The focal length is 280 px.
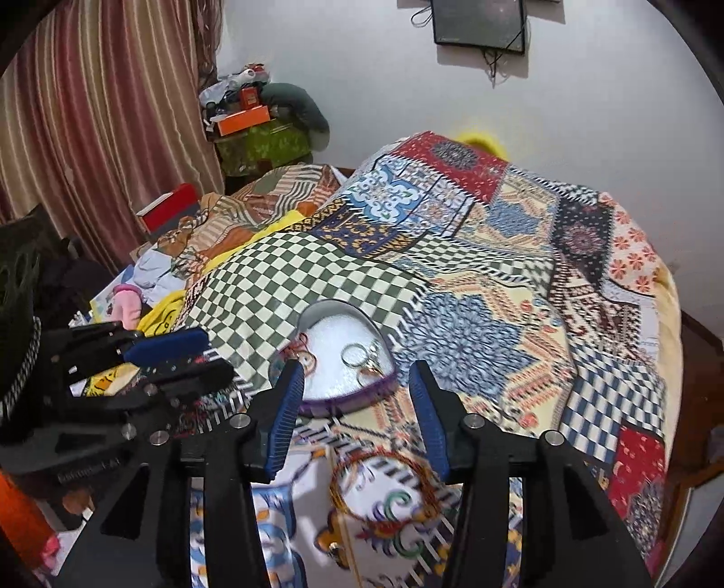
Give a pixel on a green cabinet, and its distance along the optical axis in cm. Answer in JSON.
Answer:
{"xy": [263, 145], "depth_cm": 130.5}

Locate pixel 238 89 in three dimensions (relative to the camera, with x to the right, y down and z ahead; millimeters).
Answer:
(-632, -1153, 1122)

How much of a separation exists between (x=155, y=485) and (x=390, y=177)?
0.541 m

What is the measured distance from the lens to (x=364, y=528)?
0.419 feet

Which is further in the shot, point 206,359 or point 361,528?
point 206,359

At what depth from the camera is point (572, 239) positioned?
1.417ft

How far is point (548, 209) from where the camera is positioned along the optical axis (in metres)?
0.479

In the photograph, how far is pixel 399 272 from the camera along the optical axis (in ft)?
0.990

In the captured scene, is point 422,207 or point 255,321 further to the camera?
point 422,207

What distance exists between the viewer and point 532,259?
32.0cm

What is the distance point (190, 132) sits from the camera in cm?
130.2

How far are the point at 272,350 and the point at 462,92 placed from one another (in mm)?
1326

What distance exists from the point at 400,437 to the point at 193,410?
0.177 meters

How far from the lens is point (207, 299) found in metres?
0.316

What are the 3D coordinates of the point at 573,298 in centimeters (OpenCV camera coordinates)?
(30.1, -0.1, 29.5)

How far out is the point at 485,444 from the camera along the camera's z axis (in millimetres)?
63

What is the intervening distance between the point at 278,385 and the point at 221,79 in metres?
2.169

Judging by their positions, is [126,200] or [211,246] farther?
[126,200]

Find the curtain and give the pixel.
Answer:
(91, 136)
